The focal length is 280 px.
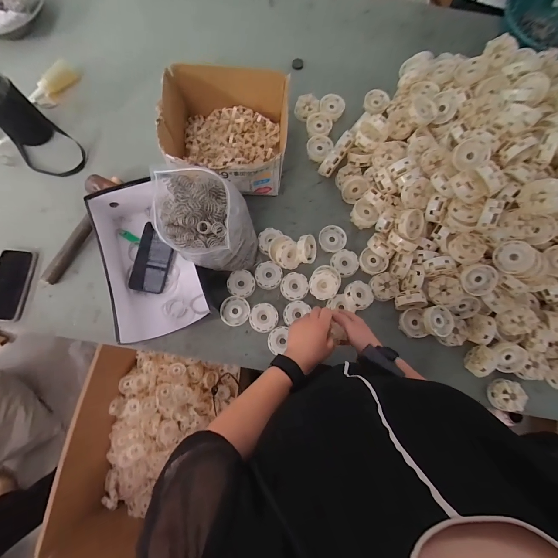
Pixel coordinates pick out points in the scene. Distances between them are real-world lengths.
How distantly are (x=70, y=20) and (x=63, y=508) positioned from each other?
1.50 meters

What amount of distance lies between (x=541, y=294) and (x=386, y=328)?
1.333 feet

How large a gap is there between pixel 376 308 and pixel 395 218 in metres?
0.23

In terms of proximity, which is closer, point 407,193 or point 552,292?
point 407,193

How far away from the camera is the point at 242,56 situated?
82.0 cm

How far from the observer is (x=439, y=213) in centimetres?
62.7

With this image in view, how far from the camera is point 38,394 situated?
1.21m

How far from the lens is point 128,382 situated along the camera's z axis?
44.07 inches

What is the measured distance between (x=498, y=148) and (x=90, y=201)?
34.92 inches

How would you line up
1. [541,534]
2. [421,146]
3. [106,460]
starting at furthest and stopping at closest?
[106,460], [421,146], [541,534]

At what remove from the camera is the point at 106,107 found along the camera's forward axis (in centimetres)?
77.4

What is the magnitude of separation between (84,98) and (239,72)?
18.22 inches

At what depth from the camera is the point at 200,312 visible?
66.7 centimetres

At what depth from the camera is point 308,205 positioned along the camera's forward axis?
0.74m

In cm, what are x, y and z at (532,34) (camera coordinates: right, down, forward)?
(74.1, -71.4, 81.9)

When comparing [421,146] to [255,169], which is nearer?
[255,169]

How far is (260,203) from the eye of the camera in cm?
73.8

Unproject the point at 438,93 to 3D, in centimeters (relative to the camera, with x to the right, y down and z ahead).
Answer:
(39.5, -45.9, 69.5)

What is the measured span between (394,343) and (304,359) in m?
0.34

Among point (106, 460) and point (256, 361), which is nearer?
point (256, 361)

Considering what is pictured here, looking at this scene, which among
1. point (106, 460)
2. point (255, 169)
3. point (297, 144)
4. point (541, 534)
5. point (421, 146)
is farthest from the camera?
point (106, 460)

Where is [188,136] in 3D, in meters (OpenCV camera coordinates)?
(-0.239, -0.379, 0.744)

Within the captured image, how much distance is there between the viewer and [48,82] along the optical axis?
0.75 m
